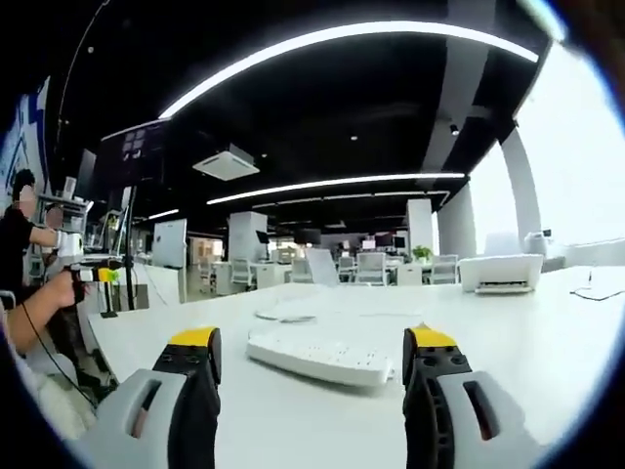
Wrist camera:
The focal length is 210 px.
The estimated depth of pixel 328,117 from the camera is 247.4 cm.
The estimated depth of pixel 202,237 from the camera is 509.8 cm.
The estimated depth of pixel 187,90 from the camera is 149.2 cm.
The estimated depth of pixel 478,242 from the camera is 337.2 cm.
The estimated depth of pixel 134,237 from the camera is 410.3 cm.
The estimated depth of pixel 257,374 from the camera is 24.2 cm.
